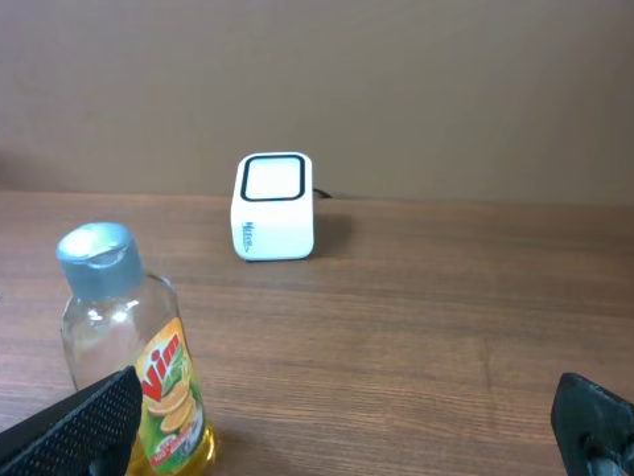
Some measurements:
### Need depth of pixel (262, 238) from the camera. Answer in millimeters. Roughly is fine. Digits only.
477

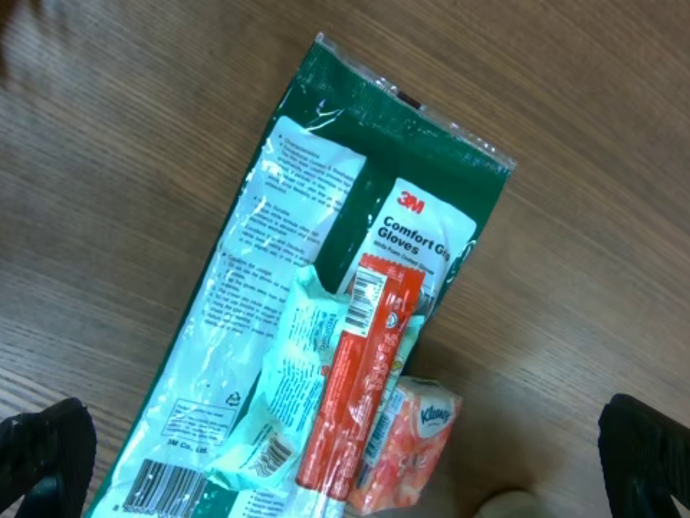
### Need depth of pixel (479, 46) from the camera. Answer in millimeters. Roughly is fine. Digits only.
278

